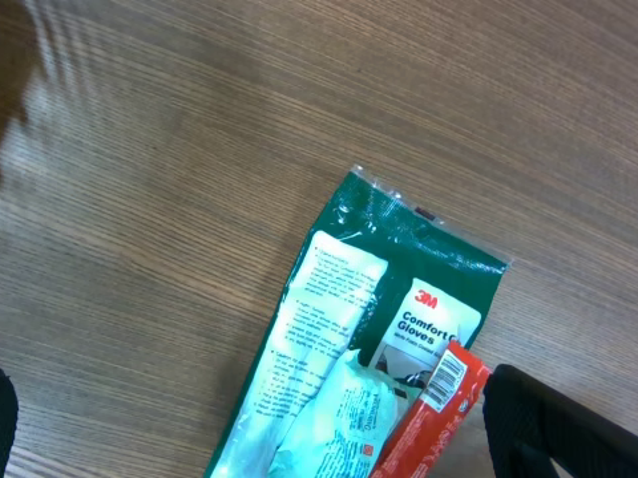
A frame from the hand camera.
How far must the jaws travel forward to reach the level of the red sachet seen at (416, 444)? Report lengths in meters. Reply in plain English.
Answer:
The red sachet: 0.092 m.
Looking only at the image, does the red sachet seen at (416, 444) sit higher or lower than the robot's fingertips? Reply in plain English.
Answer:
The red sachet seen at (416, 444) is lower in the image.
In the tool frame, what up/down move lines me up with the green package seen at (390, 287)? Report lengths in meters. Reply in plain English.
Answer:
The up/down move of the end effector in its own frame that lines it up with the green package seen at (390, 287) is 0.074 m down.
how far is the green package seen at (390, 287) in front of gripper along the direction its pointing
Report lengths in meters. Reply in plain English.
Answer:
0.160 m in the pointing direction.
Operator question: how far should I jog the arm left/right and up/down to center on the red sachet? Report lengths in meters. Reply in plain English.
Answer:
0.087 m right and 0.133 m down, then it's aligned.
